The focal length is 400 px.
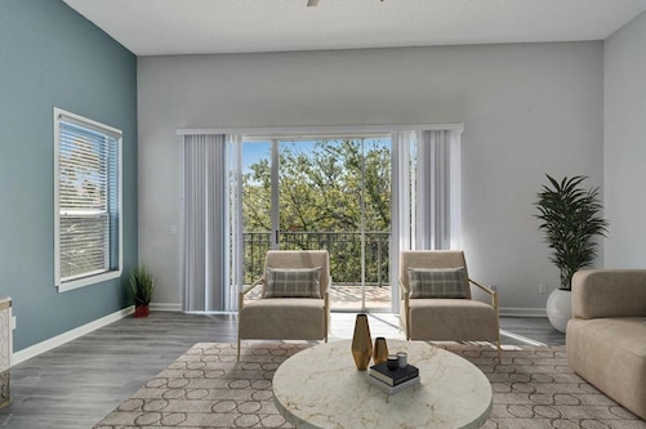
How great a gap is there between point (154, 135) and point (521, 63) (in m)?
4.53

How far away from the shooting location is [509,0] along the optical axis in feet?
12.0

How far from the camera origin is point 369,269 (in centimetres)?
503

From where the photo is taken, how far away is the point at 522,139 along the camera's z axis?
460 cm

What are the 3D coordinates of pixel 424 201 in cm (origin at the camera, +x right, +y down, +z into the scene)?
(120, -15, 460)

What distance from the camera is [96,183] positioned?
4.38 metres

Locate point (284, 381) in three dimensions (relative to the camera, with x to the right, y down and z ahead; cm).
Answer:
(-18, 78, 185)

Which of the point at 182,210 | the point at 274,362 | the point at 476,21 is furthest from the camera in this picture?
the point at 182,210

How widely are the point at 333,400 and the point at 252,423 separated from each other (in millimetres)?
845

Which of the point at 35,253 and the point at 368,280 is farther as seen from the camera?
the point at 368,280

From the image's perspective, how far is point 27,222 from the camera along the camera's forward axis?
344 cm

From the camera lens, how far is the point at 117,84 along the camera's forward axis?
15.5ft

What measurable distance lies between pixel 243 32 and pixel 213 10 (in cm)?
51

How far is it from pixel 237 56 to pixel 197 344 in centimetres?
341

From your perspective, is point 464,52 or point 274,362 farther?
point 464,52

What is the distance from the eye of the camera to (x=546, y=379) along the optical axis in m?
2.74

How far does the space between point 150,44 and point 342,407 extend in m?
4.70

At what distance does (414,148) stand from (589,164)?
2.03m

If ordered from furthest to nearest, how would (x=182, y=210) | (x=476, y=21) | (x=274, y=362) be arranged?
(x=182, y=210), (x=476, y=21), (x=274, y=362)

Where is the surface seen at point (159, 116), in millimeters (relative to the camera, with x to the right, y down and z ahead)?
(-2034, -1222, 5098)

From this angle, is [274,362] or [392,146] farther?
[392,146]

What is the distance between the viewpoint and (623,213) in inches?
164

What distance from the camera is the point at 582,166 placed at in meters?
4.51
